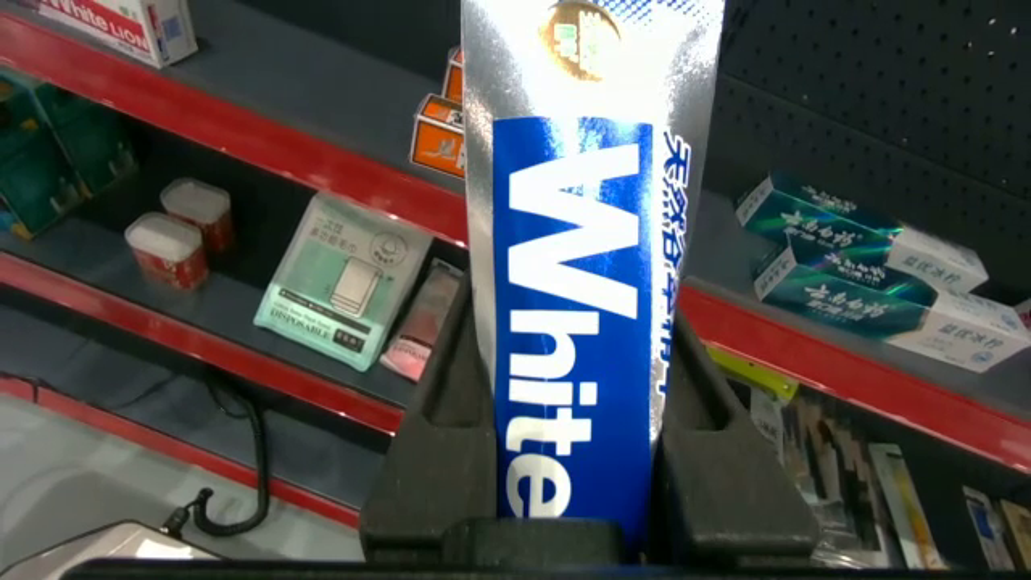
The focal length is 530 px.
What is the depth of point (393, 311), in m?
0.755
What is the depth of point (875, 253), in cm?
46.9
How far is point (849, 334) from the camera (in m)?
0.432
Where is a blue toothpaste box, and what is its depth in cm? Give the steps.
Pixel: (835, 287)
Edges: (883, 340), (904, 274)
Size in pixels = sqrt((904 - 883)**2 + (340 - 274)**2) = 69 px
Real size ~ 5.6 cm
Depth = focal length * real size / size in pixels = 530 * 5.6 / 69 = 43.0 cm
